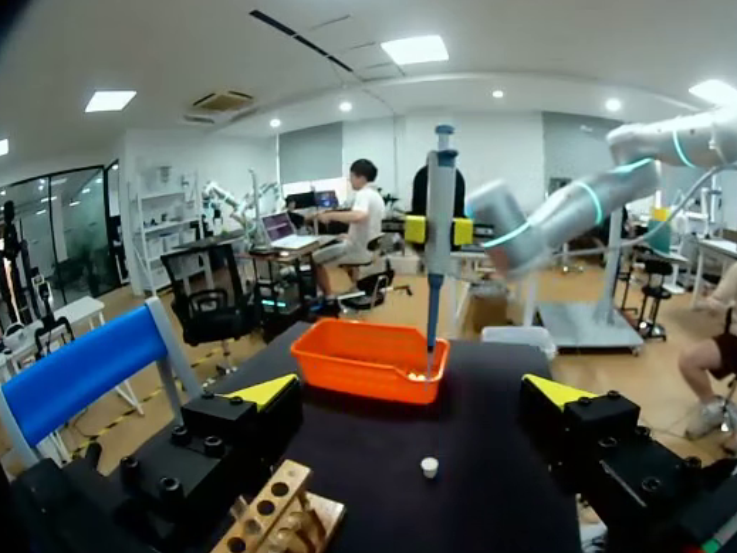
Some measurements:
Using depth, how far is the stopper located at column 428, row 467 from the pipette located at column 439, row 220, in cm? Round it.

Approximately 32 cm

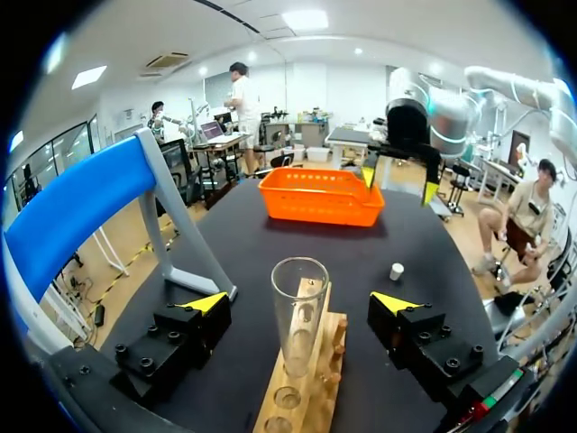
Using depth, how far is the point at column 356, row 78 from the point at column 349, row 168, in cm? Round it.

Approximately 346 cm

